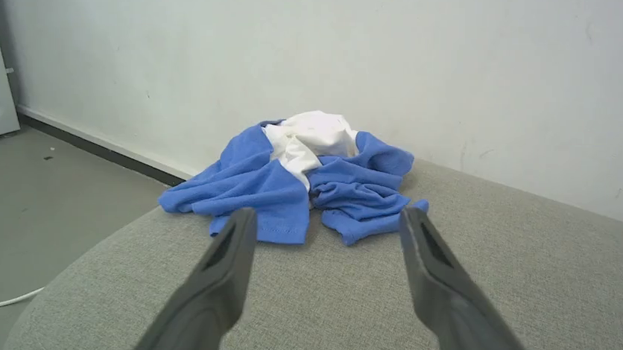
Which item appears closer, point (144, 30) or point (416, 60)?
point (416, 60)

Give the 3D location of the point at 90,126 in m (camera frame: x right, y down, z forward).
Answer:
(-0.690, -0.151, 1.204)

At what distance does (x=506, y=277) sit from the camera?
0.318 m

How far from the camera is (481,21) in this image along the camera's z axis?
572mm

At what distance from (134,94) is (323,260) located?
0.912 meters

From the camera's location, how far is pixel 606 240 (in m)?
0.382

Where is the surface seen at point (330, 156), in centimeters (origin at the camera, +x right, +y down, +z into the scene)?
(2.2, -2.1, 41.8)

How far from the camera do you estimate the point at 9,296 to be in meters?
0.738

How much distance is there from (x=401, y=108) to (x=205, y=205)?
0.461m

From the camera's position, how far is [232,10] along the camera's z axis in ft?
2.570

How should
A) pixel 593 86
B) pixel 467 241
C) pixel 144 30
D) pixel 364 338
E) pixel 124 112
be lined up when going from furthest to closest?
pixel 124 112 → pixel 144 30 → pixel 593 86 → pixel 467 241 → pixel 364 338

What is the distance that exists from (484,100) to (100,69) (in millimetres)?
1009

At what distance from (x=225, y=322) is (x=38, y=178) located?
4.287ft

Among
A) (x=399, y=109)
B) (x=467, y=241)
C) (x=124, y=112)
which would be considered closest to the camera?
(x=467, y=241)

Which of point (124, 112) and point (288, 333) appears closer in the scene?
point (288, 333)

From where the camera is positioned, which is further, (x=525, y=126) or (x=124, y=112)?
(x=124, y=112)

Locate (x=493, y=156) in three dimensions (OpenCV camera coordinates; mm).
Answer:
(336, -33, 653)

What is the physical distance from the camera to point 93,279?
0.335 metres

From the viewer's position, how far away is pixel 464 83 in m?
0.624

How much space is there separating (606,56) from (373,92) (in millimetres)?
383

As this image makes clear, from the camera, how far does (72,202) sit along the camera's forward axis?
103.9cm

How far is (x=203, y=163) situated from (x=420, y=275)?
997 mm

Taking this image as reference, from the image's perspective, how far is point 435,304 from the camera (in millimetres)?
75
